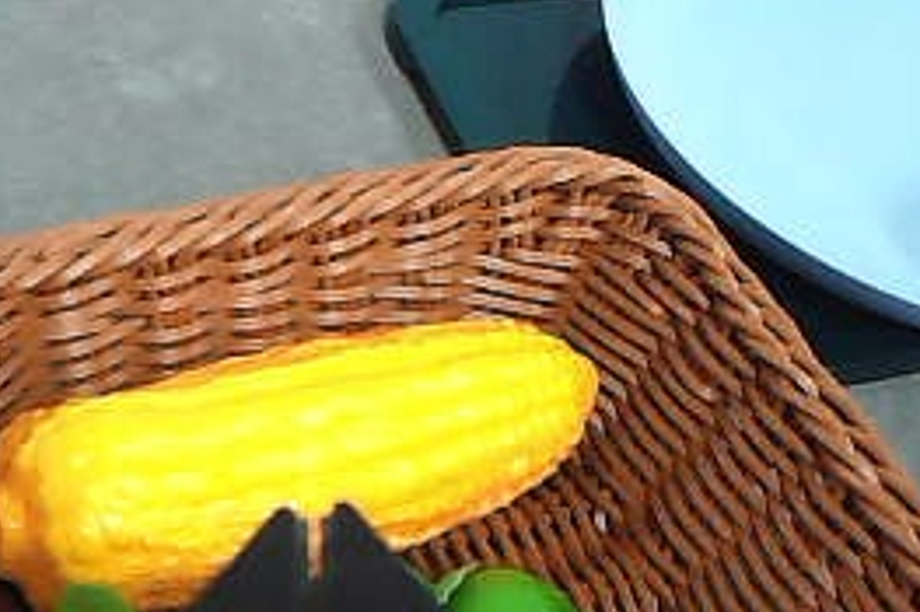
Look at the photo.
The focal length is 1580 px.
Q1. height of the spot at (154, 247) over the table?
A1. 6.4 centimetres.

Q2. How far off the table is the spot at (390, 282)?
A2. 4.4 centimetres.

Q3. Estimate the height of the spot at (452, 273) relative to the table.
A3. 4.5 centimetres.

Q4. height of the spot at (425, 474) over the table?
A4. 5.1 centimetres.

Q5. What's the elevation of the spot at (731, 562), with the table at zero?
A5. 3.2 centimetres.

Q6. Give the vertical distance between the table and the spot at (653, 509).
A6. 2.2 centimetres.

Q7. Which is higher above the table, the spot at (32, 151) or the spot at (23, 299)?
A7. The spot at (23, 299).

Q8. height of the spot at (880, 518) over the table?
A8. 6.4 centimetres.

